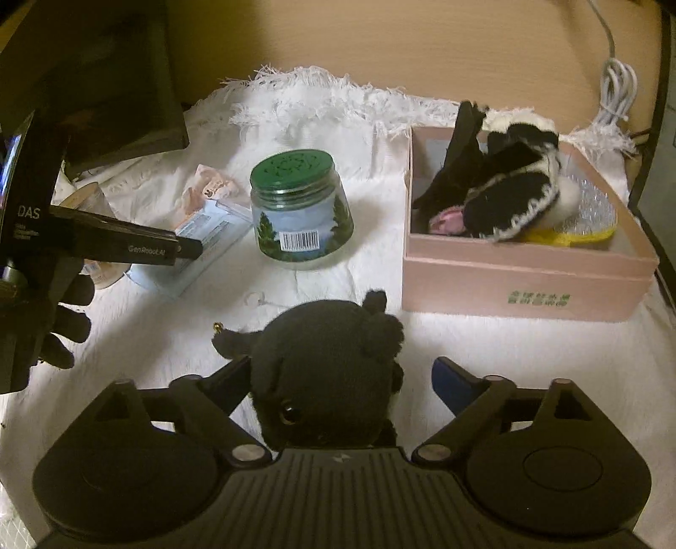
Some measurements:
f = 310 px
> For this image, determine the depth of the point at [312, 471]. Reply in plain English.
The point at [312, 471] appears at a camera distance of 53 millimeters.
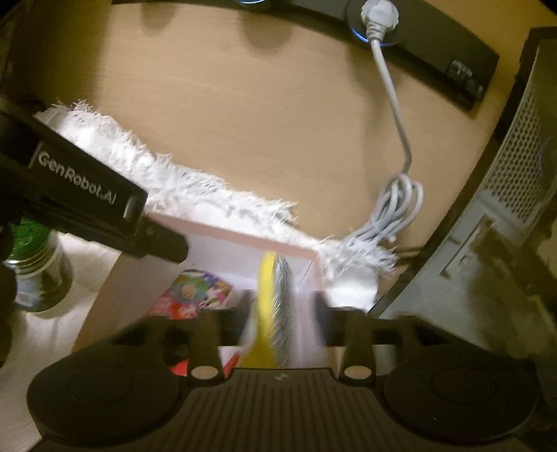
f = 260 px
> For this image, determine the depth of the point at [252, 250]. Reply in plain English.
The point at [252, 250] appears at a camera distance of 279 millimeters.
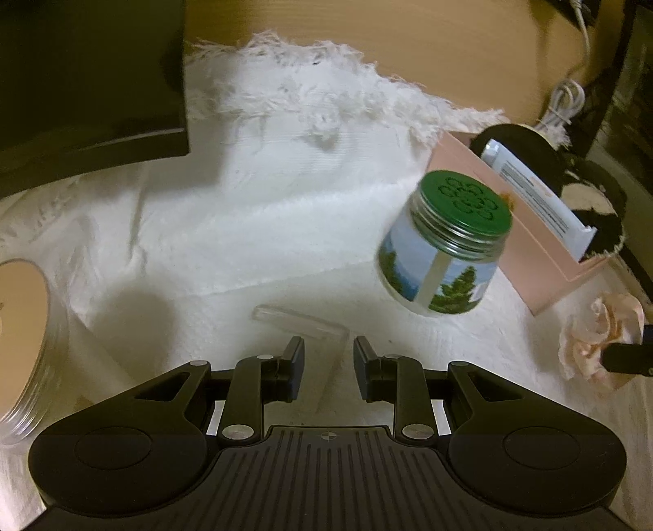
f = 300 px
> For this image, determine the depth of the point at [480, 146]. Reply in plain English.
The point at [480, 146] appears at a camera distance of 270 millimeters.
